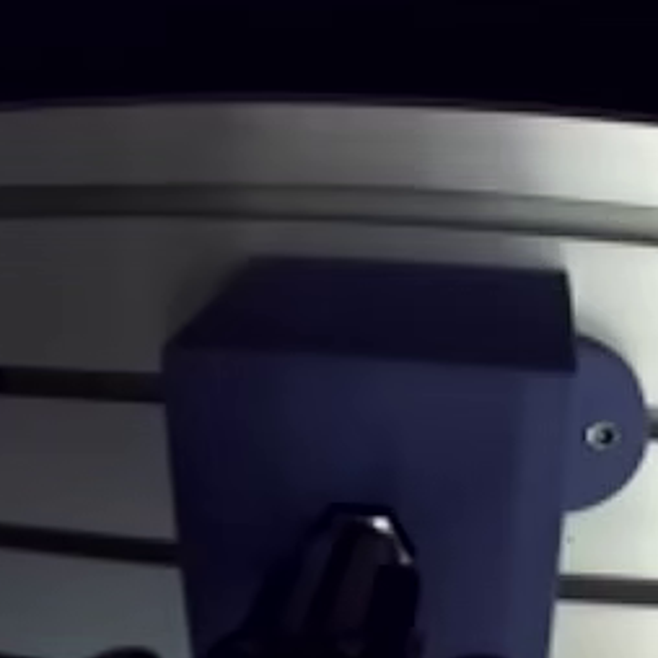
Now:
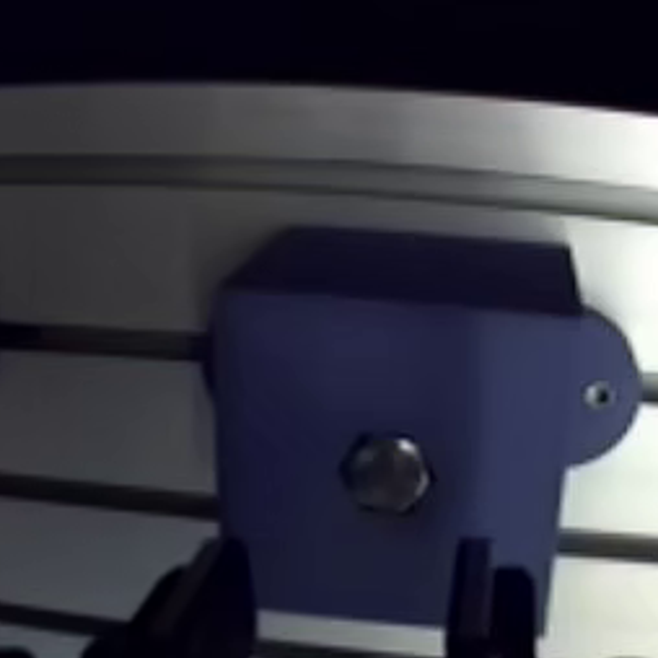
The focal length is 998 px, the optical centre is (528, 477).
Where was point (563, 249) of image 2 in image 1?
[559, 276]
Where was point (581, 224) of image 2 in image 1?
[580, 247]
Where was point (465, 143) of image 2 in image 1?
[449, 161]
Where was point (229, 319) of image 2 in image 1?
[178, 377]
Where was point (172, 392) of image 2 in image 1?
[142, 435]
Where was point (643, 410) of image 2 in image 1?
[652, 448]
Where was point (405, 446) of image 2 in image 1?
[383, 519]
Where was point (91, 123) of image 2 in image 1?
[45, 150]
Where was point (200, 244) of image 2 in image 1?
[166, 279]
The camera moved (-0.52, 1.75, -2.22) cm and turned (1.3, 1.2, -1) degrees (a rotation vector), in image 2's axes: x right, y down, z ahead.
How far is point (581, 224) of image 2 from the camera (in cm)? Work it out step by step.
Same point in image 1: (580, 247)
Lens distortion: too large to triangulate
Depth by eye ≈ 25.2 cm
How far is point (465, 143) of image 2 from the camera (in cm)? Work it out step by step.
Same point in image 1: (449, 161)
Lens distortion: too large to triangulate
Depth by eye ≈ 24.3 cm
